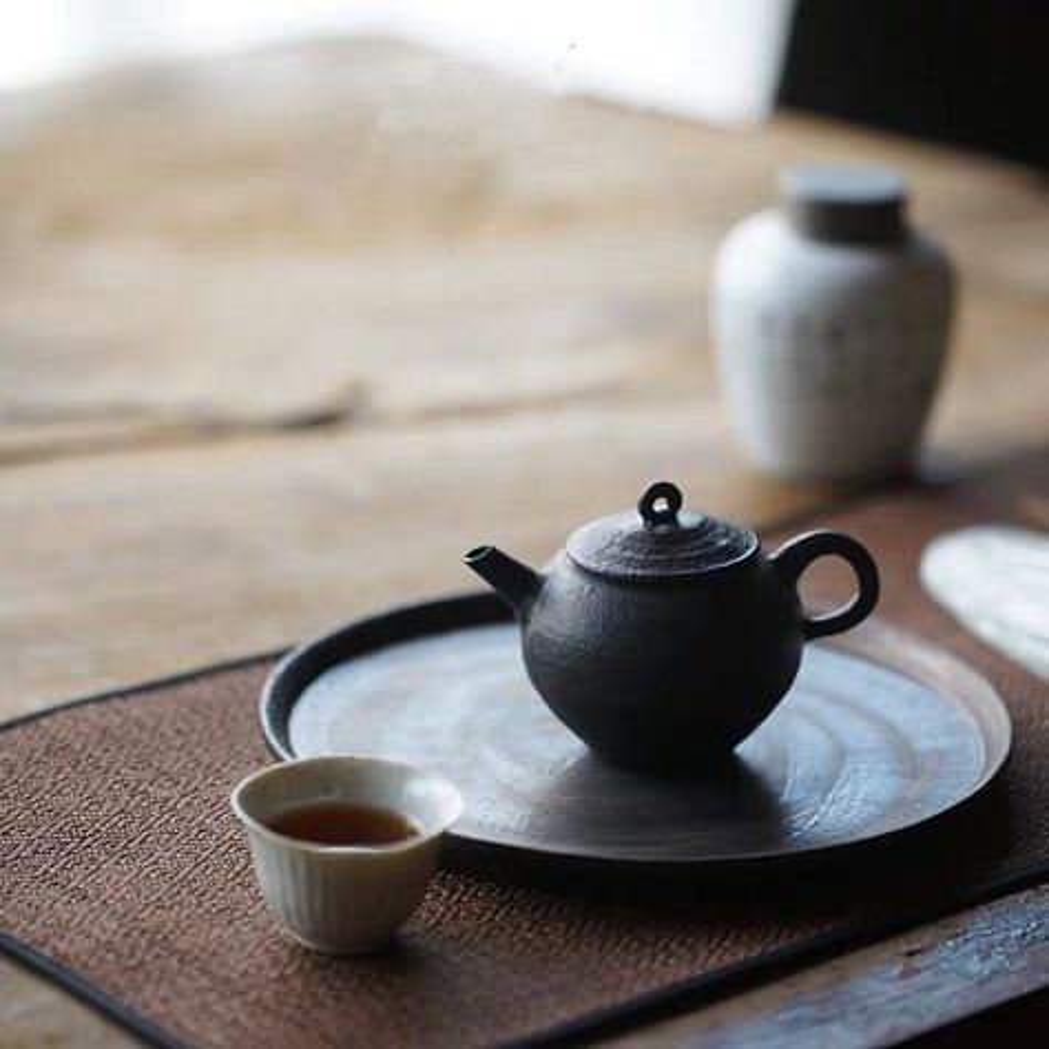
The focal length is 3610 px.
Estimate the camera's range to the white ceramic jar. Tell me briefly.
It's about 1600 millimeters away.
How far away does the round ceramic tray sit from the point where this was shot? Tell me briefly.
Close to 1185 millimeters.
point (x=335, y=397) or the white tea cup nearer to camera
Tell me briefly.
I'd say the white tea cup.
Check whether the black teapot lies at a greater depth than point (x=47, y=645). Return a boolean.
False
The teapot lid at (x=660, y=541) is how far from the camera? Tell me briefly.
The depth is 1181 millimeters.
